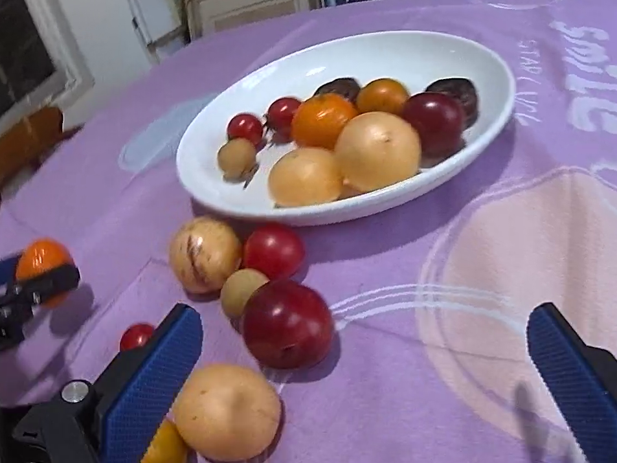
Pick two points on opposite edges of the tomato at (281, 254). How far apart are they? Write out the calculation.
Real size ≈ 3.1 cm
Opposite edges: (247, 238), (301, 263)
Size in the image = √((301 − 247)² + (263 − 238)²) = 60 px
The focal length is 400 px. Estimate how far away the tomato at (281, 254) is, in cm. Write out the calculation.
Distance from the camera = focal length × real size ÷ size in the image = 400 × 3.1 ÷ 60 = 20.7 cm
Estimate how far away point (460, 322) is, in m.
0.168
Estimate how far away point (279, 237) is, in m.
0.199
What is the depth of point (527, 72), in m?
0.329
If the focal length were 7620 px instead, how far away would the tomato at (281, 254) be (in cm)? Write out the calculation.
Distance from the camera = focal length × real size ÷ size in the image = 7620 × 3.1 ÷ 60 = 393.7 cm
